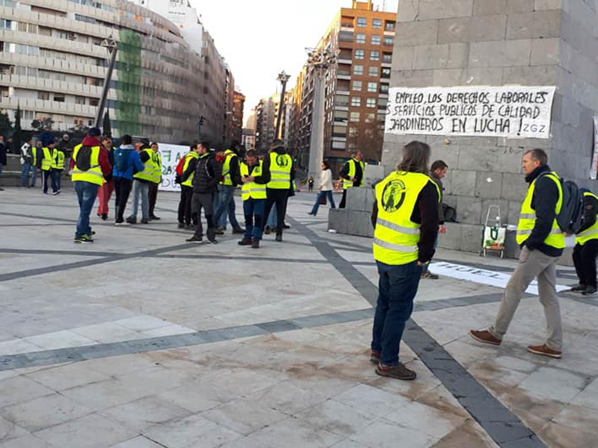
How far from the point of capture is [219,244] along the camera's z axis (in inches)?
418

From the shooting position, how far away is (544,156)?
525 centimetres

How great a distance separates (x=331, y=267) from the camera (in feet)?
28.7

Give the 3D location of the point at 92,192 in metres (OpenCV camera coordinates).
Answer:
(-3.22, -0.49, 9.71)

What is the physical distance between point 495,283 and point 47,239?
6905 mm

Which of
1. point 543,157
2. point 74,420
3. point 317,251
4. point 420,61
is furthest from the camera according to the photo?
point 420,61

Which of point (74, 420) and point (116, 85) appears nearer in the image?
point (74, 420)

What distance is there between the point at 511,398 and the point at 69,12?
241 feet

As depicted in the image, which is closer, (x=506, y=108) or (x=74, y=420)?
(x=74, y=420)

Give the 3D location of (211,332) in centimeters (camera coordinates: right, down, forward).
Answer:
(-73, 91, 516)

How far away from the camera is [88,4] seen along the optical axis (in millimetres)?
69552

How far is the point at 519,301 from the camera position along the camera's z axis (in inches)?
211

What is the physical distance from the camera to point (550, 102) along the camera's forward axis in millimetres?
10750

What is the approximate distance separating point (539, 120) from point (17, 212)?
430 inches

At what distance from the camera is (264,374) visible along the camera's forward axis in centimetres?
422

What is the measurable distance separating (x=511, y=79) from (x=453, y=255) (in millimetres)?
3527

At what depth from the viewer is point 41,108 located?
6589 centimetres

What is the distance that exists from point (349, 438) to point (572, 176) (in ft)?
32.6

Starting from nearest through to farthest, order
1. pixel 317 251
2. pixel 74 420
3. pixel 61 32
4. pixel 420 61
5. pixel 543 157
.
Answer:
pixel 74 420 < pixel 543 157 < pixel 317 251 < pixel 420 61 < pixel 61 32

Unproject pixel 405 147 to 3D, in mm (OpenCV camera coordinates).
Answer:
(775, -554, 4401)

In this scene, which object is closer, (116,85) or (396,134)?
(396,134)

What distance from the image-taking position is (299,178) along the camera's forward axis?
5311 cm

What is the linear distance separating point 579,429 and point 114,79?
71799 mm
